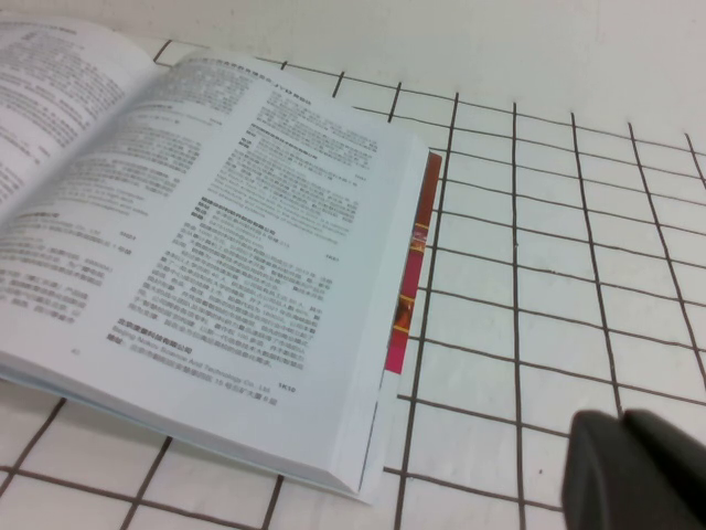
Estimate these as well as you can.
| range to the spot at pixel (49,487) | 25.6 cm |
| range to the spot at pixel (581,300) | 38.3 cm |
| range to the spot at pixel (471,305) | 36.6 cm |
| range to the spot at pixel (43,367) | 25.6 cm |
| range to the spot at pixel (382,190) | 42.1 cm |
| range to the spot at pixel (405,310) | 34.5 cm |
